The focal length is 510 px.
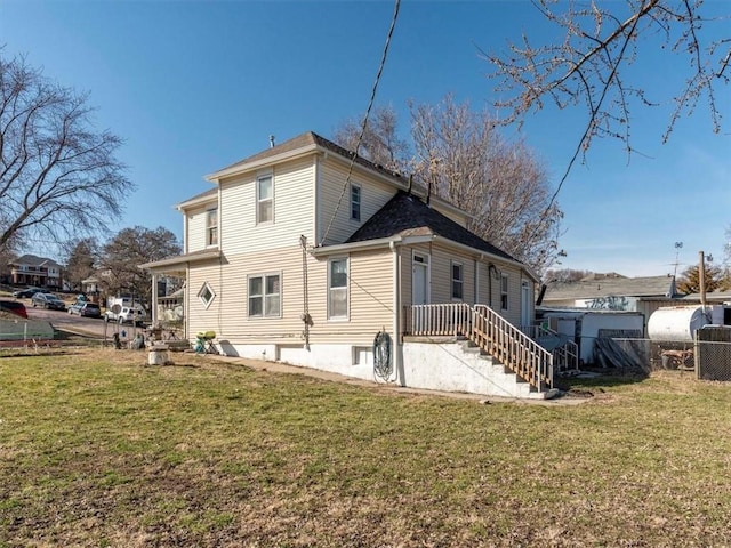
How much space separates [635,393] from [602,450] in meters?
5.97

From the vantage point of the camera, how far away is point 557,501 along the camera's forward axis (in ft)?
15.1

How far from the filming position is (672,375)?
14.6 m

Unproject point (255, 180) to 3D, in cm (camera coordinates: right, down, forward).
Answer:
(-343, -289, 1577)

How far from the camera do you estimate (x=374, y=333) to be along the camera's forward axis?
13.2 metres

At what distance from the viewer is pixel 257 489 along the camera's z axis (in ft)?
16.0

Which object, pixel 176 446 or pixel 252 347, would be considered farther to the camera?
pixel 252 347

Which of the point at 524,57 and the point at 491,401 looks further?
the point at 491,401

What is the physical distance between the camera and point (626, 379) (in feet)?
46.4

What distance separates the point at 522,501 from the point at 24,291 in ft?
234

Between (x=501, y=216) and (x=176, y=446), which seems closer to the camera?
(x=176, y=446)

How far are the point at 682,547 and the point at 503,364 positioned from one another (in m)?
7.43

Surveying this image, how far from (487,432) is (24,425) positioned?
6.60 m

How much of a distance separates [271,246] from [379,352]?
192 inches

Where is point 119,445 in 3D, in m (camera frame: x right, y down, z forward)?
(-3.07, 2.14, 6.32)

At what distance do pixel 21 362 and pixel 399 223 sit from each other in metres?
10.8

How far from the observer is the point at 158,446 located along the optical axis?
6.30 metres

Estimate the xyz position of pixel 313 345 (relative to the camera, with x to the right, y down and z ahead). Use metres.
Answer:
(-1.47, 2.02, 14.32)

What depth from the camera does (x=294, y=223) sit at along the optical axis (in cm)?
1478

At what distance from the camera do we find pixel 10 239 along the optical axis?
1172 inches

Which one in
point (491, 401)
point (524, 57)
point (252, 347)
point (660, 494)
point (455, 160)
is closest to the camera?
point (524, 57)

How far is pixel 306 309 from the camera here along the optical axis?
47.4 ft

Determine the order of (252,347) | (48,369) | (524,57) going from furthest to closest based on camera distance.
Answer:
(252,347), (48,369), (524,57)
